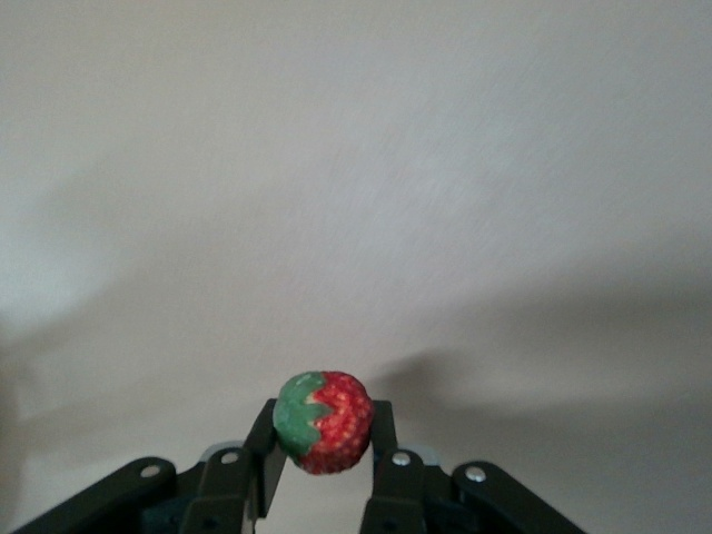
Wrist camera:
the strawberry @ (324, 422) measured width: 3.1 centimeters.
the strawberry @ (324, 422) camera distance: 13.2 centimeters.
